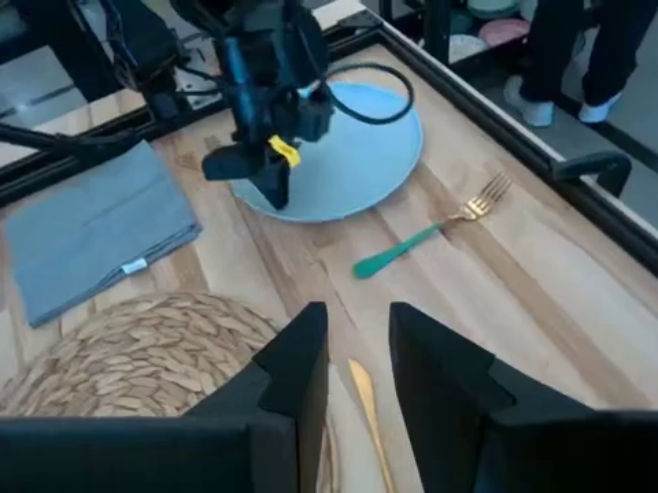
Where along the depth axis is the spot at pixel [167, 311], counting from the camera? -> 48.7 centimeters, roughly.
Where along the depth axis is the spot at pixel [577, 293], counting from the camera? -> 43.9 centimeters, roughly.
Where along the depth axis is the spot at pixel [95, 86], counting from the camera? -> 99.7 centimeters, roughly.
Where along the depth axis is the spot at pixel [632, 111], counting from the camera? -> 167.2 centimeters, roughly.
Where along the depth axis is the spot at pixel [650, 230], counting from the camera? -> 45.2 centimeters, roughly.
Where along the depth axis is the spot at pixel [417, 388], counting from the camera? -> 8.5 centimeters, roughly.
